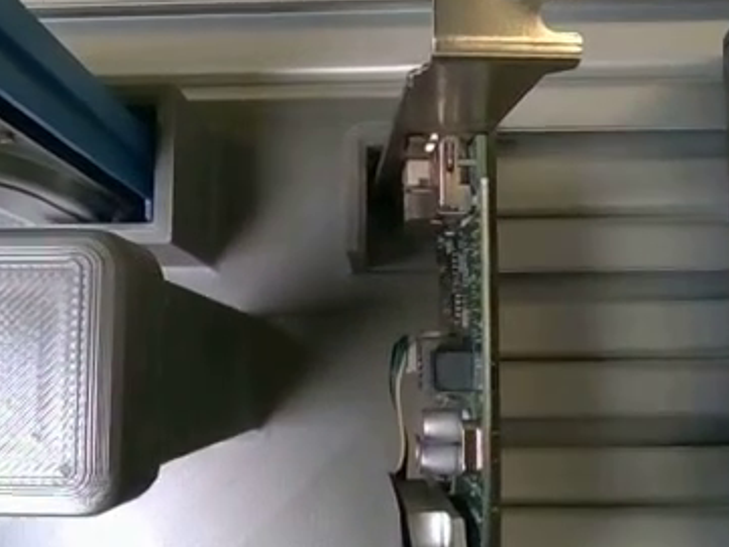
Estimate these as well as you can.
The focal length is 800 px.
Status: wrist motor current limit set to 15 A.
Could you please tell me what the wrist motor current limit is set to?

The wrist motor current limit is set to 15 A.

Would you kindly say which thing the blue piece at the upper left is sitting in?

In a grey frame

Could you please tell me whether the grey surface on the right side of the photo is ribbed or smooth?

It is ribbed.

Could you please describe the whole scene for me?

A green circuit board with a metal bracket is seen nearly edge-on, with small electronic parts and thin wires along its left side. It is surrounded by grey surfaces, with a ribbed area to the right. On the left are a blue piece in a grey frame and a rounded block with a textured face.

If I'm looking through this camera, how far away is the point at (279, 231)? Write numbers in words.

Twenty-two centimetres.

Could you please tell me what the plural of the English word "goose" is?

The plural of "goose" is "geese".

